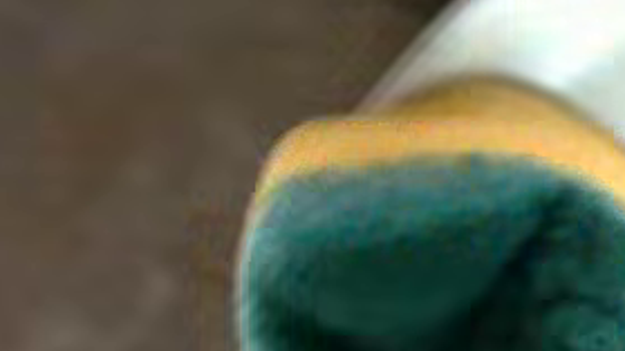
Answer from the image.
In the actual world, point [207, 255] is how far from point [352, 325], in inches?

Roughly 1.1 in.

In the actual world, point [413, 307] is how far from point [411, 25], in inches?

Roughly 1.5 in.

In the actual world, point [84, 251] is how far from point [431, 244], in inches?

Roughly 2.2 in.

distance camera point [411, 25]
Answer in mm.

Roughly 99 mm.

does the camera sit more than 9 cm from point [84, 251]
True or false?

True.

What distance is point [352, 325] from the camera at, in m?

Roughly 0.096 m.

